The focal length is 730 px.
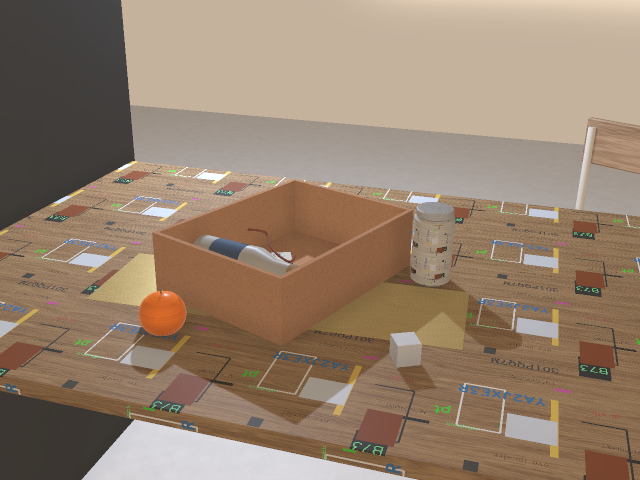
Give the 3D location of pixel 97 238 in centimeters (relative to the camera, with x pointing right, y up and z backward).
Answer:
(-48.0, 0.3, -158.0)

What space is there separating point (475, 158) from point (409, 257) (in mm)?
3782

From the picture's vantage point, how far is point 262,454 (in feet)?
7.136

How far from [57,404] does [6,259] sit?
58.3 cm

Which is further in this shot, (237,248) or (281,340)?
(237,248)

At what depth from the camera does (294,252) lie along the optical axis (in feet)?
4.981

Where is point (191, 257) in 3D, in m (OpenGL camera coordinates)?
(-0.220, -0.030, -1.254)

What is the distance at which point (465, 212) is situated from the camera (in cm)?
176.3

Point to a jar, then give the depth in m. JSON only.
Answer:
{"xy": [432, 244], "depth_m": 1.346}

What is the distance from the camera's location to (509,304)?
52.24 inches

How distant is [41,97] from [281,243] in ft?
2.184

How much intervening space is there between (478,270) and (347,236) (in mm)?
279

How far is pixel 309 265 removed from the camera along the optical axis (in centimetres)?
118.7

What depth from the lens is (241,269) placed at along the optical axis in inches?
46.62

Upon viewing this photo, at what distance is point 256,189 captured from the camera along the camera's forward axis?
1.896 meters

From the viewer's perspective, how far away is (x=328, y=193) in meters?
1.537

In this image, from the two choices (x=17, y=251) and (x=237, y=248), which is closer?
(x=237, y=248)

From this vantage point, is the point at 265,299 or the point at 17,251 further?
the point at 17,251
